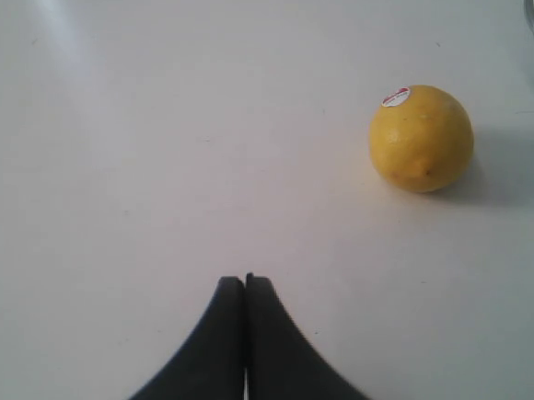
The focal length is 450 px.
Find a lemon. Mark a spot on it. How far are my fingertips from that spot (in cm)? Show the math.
Where the fingertips would meet: at (244, 309), depth ≈ 12.0 cm
Lemon: at (421, 139), depth ≈ 23.5 cm
Forward = object depth − fingertip depth = 23.5 − 12.0 = 11.5 cm
Right of the fingertips ≈ 9.3 cm
Down from the fingertips ≈ -5.8 cm
Distance = √(forward² + right² + down²) = √(11.5² + 9.3² + (-5.8)²) = 15.9 cm
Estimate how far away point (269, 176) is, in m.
0.29
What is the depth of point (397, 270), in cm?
23.9
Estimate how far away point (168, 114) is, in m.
0.34
